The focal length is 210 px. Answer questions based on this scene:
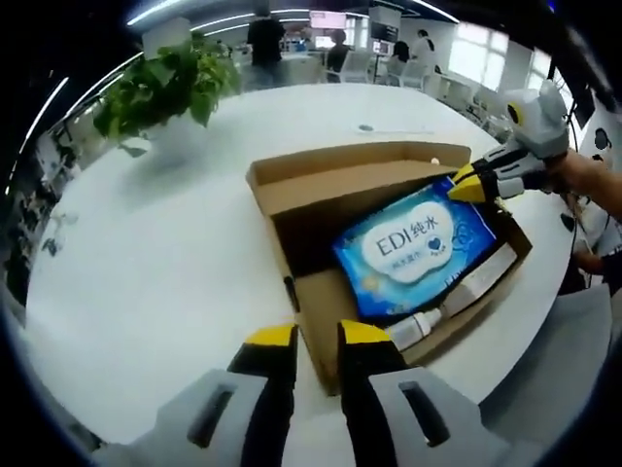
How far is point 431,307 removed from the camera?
18.8 centimetres

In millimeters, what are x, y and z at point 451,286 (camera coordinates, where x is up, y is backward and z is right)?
(-56, -176, 138)

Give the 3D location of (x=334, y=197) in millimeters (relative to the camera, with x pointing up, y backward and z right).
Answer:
(32, -194, 16)

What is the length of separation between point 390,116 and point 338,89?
36.9 cm

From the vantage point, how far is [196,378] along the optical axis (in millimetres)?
156

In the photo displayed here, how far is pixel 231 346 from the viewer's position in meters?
0.185

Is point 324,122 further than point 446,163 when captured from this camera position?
Yes

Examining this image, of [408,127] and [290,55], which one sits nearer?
[408,127]

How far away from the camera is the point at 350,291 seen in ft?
0.726

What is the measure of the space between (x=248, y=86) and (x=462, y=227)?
316.3 cm

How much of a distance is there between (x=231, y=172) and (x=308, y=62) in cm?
281.6

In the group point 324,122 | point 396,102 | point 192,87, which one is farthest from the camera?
point 396,102

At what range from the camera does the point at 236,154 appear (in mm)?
409

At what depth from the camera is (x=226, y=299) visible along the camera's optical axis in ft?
0.718

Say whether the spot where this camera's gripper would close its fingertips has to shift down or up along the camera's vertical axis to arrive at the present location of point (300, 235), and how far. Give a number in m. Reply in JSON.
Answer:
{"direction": "up", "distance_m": 0.046}

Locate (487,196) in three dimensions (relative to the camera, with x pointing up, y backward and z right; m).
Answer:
(0.040, -0.169, 0.188)

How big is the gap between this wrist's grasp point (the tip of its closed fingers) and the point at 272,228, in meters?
0.080

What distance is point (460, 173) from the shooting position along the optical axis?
0.202m

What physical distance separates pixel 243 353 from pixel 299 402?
0.146 m

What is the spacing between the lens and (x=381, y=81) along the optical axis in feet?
8.739

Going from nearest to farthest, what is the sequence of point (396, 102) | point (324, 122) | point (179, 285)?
point (179, 285) → point (324, 122) → point (396, 102)

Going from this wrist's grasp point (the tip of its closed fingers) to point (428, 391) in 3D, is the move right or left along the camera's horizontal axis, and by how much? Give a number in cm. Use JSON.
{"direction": "right", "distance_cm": 3.8}

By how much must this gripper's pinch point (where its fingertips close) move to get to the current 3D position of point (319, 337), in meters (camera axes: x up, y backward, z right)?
(-0.056, -0.065, 0.003)

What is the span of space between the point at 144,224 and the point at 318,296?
35.2 cm

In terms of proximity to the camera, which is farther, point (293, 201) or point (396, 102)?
point (396, 102)

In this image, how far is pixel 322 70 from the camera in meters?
2.121

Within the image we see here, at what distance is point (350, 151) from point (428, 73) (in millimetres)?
3456
